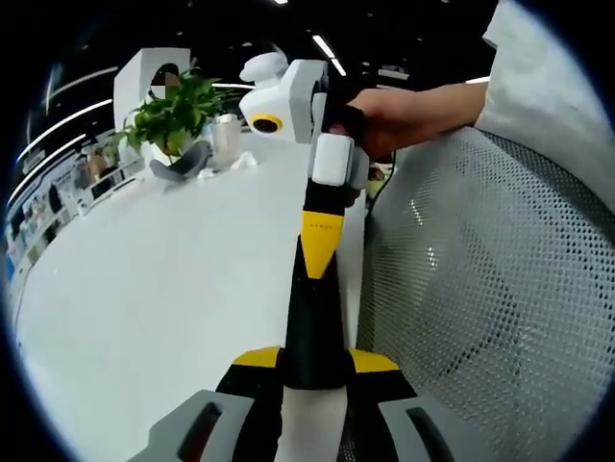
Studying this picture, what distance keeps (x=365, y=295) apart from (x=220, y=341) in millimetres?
141

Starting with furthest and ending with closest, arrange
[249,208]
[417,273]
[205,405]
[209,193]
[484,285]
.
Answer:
[209,193], [249,208], [417,273], [484,285], [205,405]

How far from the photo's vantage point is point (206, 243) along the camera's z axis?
0.714 ft

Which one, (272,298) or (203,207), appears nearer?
(272,298)

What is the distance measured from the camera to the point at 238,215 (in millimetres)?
269

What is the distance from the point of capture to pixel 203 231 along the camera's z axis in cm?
23.8

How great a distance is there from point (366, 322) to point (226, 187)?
13.66 inches

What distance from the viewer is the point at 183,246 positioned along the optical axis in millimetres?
212

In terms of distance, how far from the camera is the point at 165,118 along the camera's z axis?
33.0cm

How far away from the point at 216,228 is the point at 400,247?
0.724 ft

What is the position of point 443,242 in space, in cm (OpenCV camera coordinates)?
(9.3, -0.4, 13.0)

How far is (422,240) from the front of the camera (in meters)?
0.154

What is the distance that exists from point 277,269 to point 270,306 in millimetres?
43

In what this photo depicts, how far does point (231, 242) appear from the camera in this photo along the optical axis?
221 mm

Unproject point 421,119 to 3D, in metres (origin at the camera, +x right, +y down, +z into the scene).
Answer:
(0.093, -0.114, 0.138)

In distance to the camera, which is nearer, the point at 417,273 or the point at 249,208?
the point at 417,273

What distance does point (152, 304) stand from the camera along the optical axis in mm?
143

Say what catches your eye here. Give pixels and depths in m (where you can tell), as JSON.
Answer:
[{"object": "chair", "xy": [489, 289]}, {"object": "remote", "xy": [312, 327], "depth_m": 0.121}, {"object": "plant", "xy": [173, 115], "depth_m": 0.339}, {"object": "white desk", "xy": [144, 289]}]
